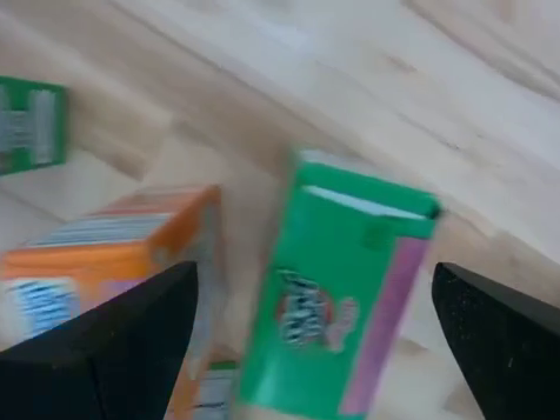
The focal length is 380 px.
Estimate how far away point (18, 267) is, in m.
0.105
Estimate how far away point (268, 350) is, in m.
0.110
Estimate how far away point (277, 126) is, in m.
0.212
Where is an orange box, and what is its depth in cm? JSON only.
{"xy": [108, 265], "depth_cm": 10.5}
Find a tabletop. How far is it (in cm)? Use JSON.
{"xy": [513, 95], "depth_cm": 21.0}
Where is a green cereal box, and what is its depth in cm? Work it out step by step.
Position in the image: (342, 293)
Edges: (268, 273), (399, 318)
Span in the image = √((399 − 268)² + (318 − 273)²) = 139 px
True span ≈ 4.0 cm
Depth = focal length × true span / span in the image = 380 × 4.0 / 139 = 10.9 cm
